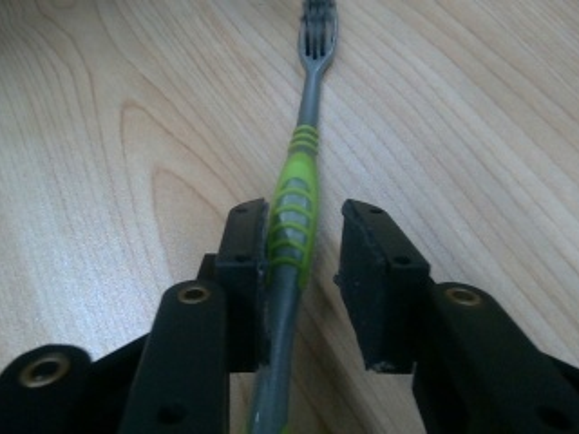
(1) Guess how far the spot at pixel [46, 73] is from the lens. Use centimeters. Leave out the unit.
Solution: 13.3
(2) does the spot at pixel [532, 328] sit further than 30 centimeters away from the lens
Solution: no
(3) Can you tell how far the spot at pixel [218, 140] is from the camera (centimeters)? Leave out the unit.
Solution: 12.6
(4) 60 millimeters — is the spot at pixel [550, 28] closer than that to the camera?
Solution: no
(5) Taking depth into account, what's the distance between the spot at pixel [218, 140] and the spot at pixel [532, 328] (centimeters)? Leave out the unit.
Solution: 10.5
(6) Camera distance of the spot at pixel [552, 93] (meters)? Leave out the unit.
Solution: 0.136
